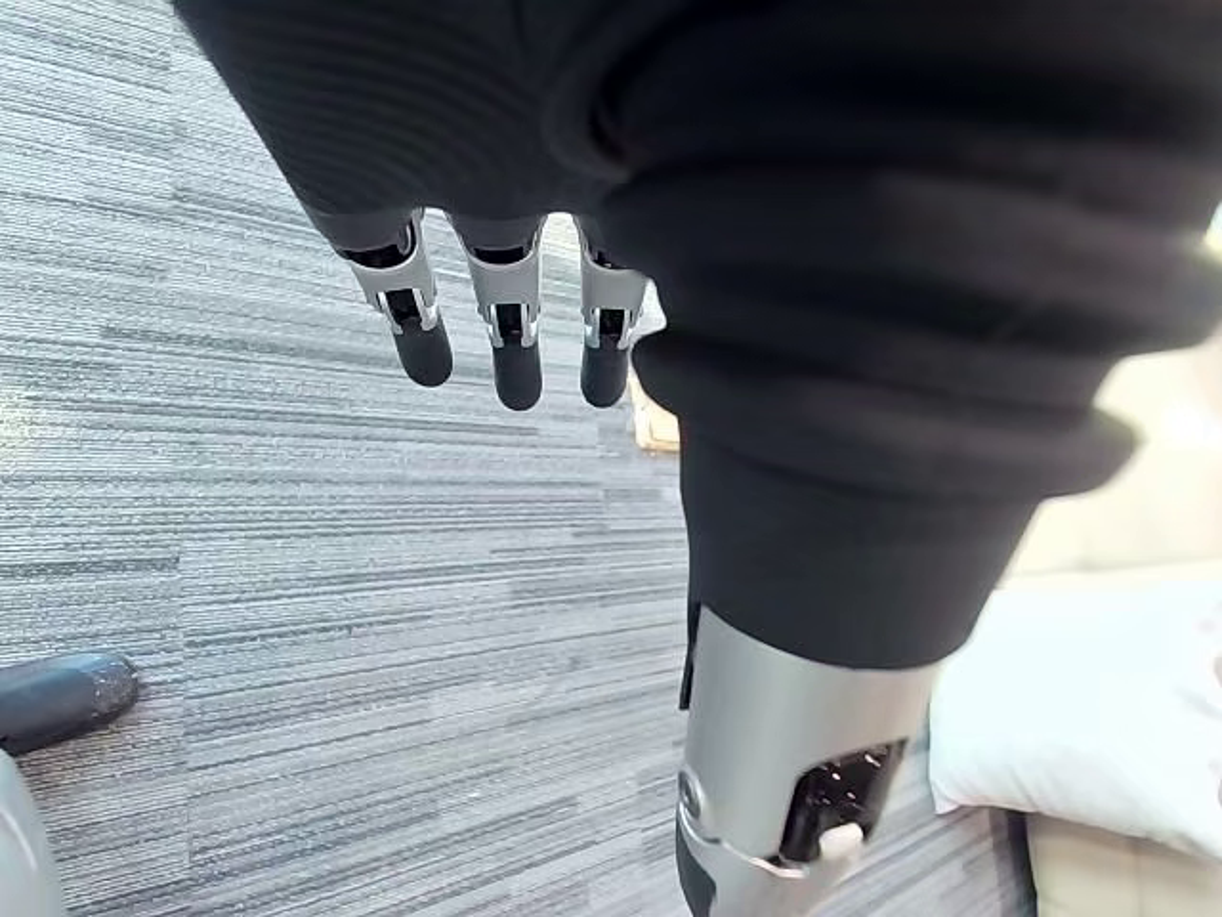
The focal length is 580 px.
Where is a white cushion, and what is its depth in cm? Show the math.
Position in the image: (1075, 711)
Edges: (1075, 589), (1075, 820)
Apparent size = 820 - 589 = 231 px
True size ≈ 40.5 cm
Depth = focal length × true size / apparent size = 580 × 40.5 / 231 = 101.7 cm
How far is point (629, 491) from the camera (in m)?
0.770
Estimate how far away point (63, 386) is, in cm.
49.6
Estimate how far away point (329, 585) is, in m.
0.570
